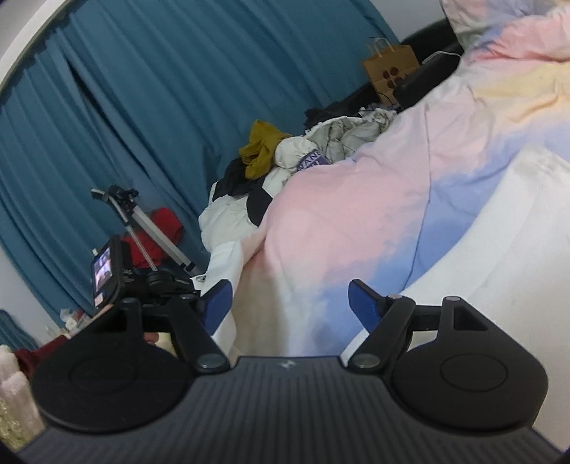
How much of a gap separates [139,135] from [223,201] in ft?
2.250

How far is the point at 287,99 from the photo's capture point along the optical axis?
138.1 cm

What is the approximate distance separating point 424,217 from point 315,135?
78.5 centimetres

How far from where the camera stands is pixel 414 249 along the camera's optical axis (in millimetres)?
239

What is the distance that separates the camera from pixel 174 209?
1.395 metres

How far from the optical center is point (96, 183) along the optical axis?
4.180 feet

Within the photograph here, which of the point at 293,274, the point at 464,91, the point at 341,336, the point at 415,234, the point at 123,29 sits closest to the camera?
the point at 341,336

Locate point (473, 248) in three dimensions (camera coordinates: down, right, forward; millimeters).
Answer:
(20, 142, 167)

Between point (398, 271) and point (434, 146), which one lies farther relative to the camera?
point (434, 146)

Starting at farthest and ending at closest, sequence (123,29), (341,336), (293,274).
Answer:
(123,29) > (293,274) > (341,336)

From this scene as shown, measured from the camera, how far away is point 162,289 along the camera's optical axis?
0.931ft

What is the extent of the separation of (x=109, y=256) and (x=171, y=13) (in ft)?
5.275

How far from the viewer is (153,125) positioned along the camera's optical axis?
1.262 m

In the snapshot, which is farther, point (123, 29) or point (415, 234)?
point (123, 29)

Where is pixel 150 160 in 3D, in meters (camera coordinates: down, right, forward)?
(-0.351, -0.769, 1.308)

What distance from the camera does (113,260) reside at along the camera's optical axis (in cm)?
24.5

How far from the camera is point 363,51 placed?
1.388 metres

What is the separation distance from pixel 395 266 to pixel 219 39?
1540 millimetres

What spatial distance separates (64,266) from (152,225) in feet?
3.050

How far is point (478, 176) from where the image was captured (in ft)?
0.784

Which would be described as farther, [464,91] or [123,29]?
[123,29]

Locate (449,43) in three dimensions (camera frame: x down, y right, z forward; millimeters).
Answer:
(-895, 800, 903)

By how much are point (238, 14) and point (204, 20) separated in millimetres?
203
